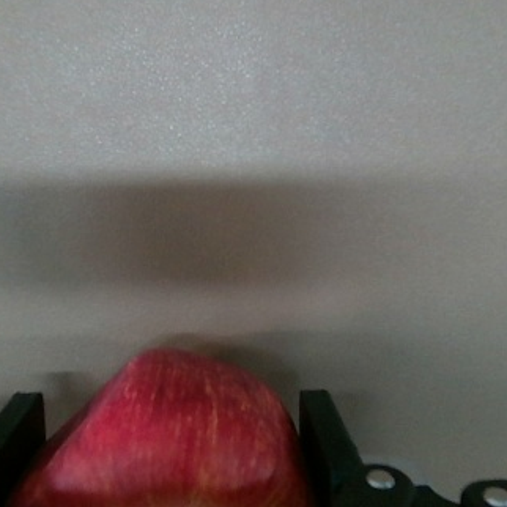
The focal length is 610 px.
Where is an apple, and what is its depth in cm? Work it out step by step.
Pixel: (180, 463)
Opposite edges: (38, 453), (301, 453)
Apparent size = 301 - 38 = 263 px
True size ≈ 5.7 cm
Depth = focal length * true size / apparent size = 610 * 5.7 / 263 = 13.2 cm
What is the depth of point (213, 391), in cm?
13.6
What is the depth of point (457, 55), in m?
0.165
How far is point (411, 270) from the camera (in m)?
0.168
